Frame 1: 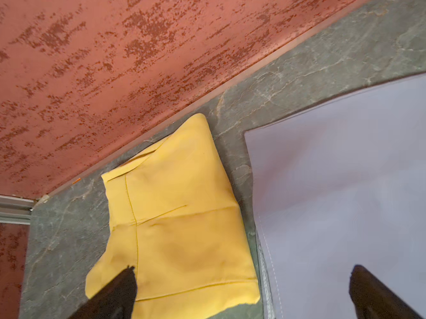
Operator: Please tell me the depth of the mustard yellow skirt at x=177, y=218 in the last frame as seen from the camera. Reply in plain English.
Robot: About 28.6 cm.
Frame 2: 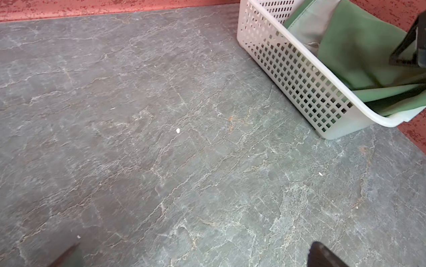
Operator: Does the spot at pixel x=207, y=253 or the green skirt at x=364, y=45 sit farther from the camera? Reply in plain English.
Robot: The green skirt at x=364, y=45 is farther.
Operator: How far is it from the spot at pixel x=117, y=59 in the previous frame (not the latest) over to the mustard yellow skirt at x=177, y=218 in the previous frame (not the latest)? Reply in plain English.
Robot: roughly 20.7 cm
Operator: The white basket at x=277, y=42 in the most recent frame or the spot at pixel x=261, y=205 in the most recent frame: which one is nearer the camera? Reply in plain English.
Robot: Closer: the spot at pixel x=261, y=205 in the most recent frame
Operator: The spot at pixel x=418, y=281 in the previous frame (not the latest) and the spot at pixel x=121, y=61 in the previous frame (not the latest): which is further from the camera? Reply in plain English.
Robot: That's the spot at pixel x=121, y=61 in the previous frame (not the latest).
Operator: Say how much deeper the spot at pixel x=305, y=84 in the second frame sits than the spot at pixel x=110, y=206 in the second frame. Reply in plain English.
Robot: 14.0 cm, approximately.
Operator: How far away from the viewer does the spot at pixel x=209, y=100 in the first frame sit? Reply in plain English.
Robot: Roughly 35.1 cm.
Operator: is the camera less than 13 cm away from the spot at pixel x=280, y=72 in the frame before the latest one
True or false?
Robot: False
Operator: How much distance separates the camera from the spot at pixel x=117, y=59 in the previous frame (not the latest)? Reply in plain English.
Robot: It's roughly 29.8 cm from the lens.
